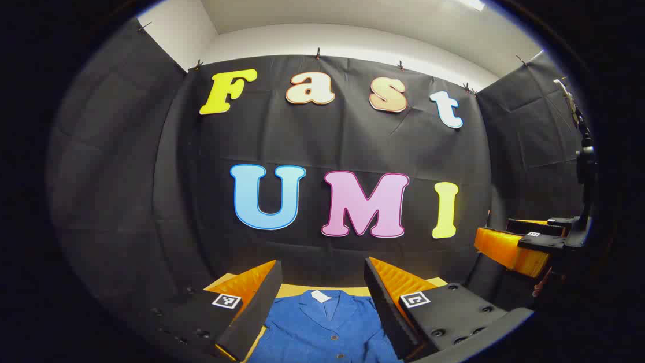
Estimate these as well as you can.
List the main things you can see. Colourful letters, black cloth backdrop, blue garment, gripper fingers, black-and-white markers.
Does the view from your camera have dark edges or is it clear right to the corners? Dark, rounded edges with black corners.
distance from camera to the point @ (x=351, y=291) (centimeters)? ~71.4 centimetres
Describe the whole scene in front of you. A blue collared garment lies on a light yellowish surface between two black and orange gripper fingers with black-and-white markers. Behind it, a black cloth backdrop carries colourful letters spelling "Fast UMI". Another orange and black device is partly visible on the right.
